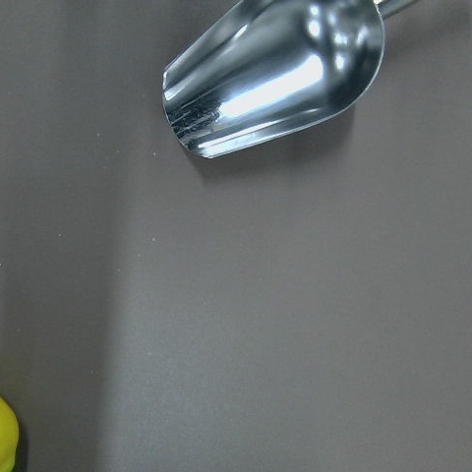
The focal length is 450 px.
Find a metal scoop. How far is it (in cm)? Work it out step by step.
Location: (275, 74)
Endpoints: (162, 100), (383, 29)
Apparent size = √((383 − 162)² + (100 − 29)²) = 232 px
Actual size ≈ 14.8 cm
Distance from the camera = focal length × actual size ÷ apparent size = 450 × 14.8 ÷ 232 = 28.7 cm
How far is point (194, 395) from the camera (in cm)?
34.7
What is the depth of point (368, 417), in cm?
34.6
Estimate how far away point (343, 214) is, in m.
0.336
